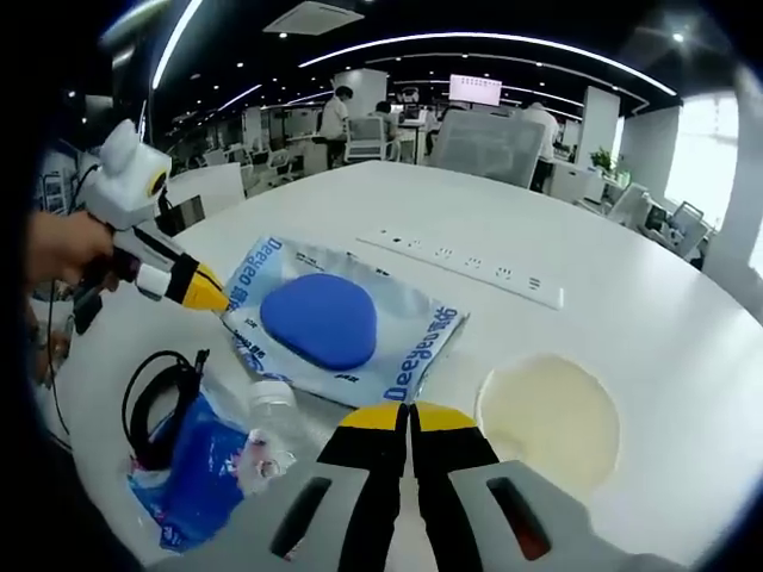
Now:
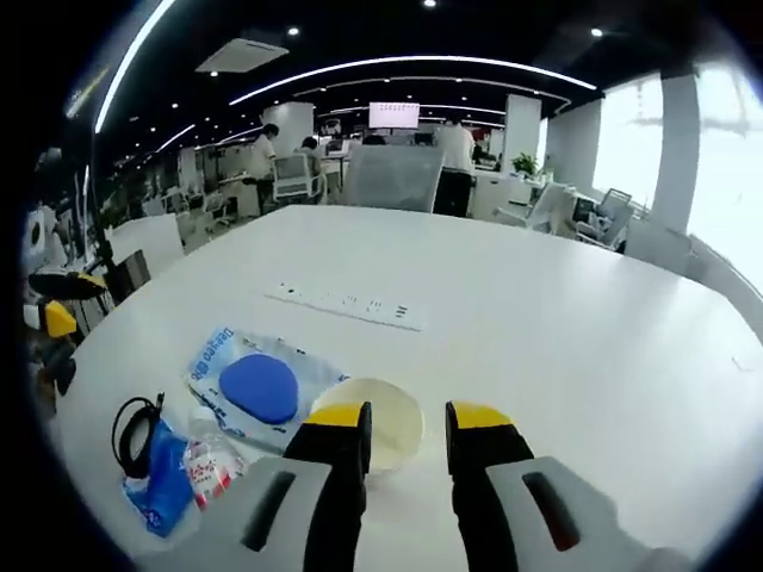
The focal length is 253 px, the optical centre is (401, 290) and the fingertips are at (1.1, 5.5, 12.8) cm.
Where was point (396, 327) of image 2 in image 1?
[531, 300]
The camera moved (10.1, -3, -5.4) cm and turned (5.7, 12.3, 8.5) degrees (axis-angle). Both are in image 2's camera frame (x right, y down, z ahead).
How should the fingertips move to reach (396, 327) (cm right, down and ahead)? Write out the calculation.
Match in image 1: (531, 300)
Lens distortion: too large to triangulate
Estimated depth ≈ 35.3 cm
Right of the camera = (x - centre x) * depth / focal length = (396 - 401) * 35.3 / 253 = -0.7 cm
Down from the camera = (y - centre y) * depth / focal length = (327 - 290) * 35.3 / 253 = 5.2 cm
From the fingertips = (right, down, depth) - fingertips = (-0.7, 5.2, 35.3) - (1.1, 5.5, 12.8) = (-1.8, -0.3, 22.5) cm
If I closed now, would that point be between the fingertips? no
